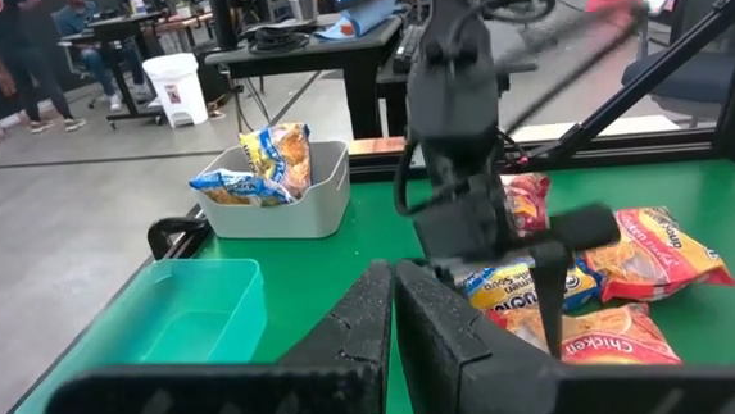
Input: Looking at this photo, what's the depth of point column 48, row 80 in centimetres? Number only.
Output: 406
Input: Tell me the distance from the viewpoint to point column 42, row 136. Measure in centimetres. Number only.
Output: 414
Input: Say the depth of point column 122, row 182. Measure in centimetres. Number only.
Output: 294
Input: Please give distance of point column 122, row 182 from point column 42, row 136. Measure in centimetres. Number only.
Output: 206
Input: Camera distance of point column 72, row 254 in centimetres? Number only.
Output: 221
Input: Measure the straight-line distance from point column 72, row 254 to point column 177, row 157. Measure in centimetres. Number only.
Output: 120
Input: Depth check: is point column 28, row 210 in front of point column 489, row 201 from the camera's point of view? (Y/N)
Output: N.
